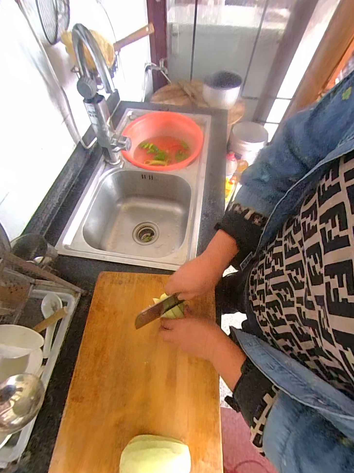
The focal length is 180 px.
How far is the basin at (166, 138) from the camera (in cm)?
81.5
